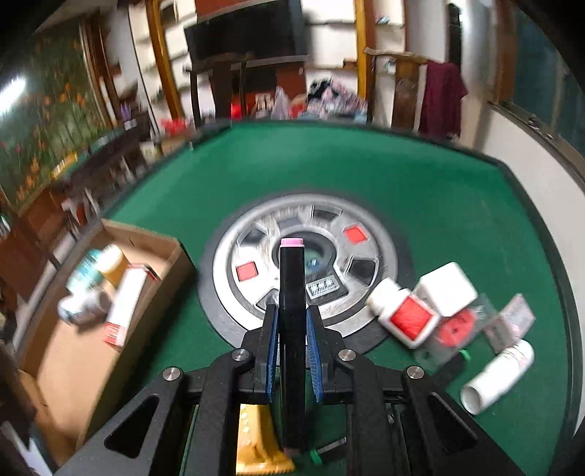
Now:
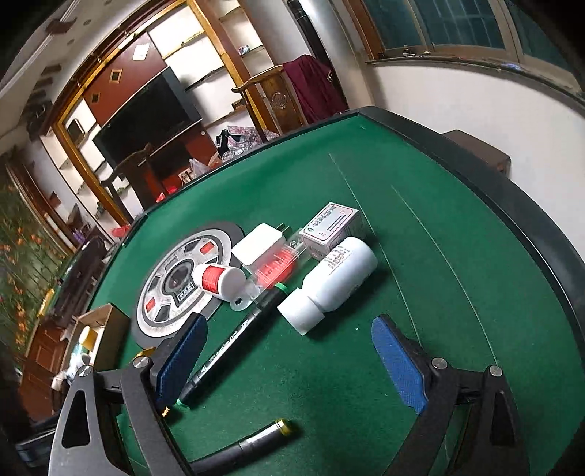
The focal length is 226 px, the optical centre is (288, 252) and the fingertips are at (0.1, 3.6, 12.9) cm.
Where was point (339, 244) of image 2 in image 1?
[518, 344]
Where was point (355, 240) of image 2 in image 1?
[529, 348]
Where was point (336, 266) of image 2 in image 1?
[520, 369]
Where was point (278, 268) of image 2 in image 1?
[463, 331]
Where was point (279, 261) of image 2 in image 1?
[463, 322]
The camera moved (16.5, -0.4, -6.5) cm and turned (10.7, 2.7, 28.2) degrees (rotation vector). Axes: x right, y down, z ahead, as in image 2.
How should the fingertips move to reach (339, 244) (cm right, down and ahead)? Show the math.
In image 1: (518, 344)
Lens distortion: too large to triangulate
Depth by eye ≈ 16.8 cm
Right of the camera = (x - centre x) * depth / focal length = (339 - 288) * 16.8 / 226 = 3.8 cm
Down from the camera = (y - centre y) * depth / focal length = (244 - 252) * 16.8 / 226 = -0.6 cm
Offset = (right, down, depth) - fingertips = (3.8, -0.6, 16.8) - (0.1, 3.6, 12.9) = (3.7, -4.2, 3.9) cm
Between the fingers? no
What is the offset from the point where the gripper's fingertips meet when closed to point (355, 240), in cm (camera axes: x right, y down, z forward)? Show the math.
In image 1: (529, 348)
Lens distortion: too large to triangulate
Depth by eye ≈ 16.4 cm
Right of the camera = (x - centre x) * depth / focal length = (355 - 288) * 16.4 / 226 = 4.9 cm
Down from the camera = (y - centre y) * depth / focal length = (240 - 252) * 16.4 / 226 = -0.9 cm
Offset = (right, down, depth) - fingertips = (4.9, -0.9, 16.4) - (0.1, 3.6, 12.9) = (4.8, -4.5, 3.5) cm
Between the fingers? no
